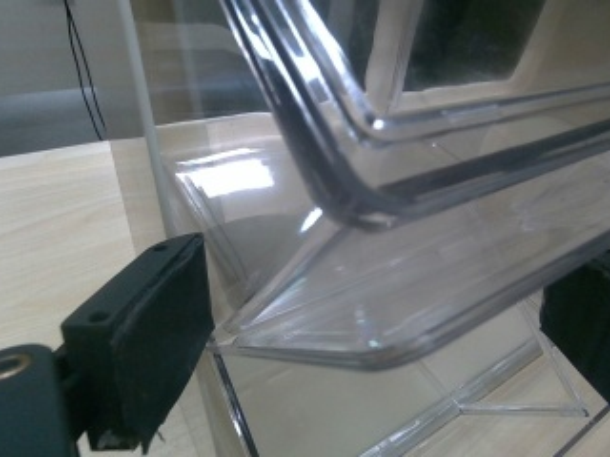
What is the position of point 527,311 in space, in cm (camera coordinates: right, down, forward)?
(16.5, 6.2, 29.6)

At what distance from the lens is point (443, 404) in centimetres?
23.5

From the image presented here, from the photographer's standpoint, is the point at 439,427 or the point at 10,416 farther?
the point at 439,427

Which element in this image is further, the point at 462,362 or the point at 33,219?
the point at 33,219

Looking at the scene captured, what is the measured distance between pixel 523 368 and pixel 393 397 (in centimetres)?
9.3

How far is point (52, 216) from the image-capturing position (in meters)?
0.324

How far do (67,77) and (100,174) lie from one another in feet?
3.766

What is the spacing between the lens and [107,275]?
0.943ft

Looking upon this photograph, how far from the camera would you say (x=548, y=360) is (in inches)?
10.43

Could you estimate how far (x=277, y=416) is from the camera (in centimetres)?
22.4

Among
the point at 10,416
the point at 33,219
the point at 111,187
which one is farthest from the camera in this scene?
the point at 111,187

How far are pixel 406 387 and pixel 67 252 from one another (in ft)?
0.806

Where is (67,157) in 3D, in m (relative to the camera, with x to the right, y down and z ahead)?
(-0.212, -0.064, 0.382)

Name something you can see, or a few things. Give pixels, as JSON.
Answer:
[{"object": "clear drawer", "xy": [426, 286]}]

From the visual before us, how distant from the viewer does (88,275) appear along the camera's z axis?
0.285 m

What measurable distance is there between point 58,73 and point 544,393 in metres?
1.465

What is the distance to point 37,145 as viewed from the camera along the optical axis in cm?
130.9

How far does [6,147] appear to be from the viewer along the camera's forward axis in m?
1.276
